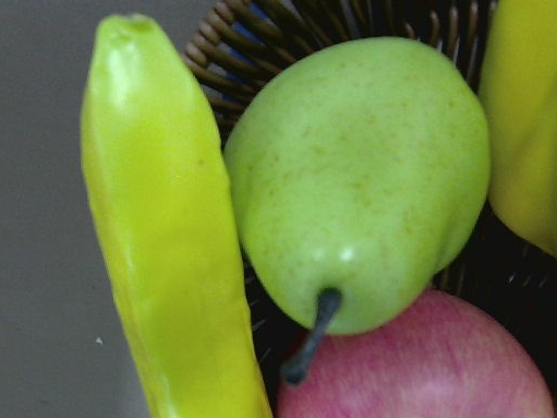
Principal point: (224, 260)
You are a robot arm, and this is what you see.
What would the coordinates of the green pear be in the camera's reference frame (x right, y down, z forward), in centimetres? (2.9, -2.2, 10.9)
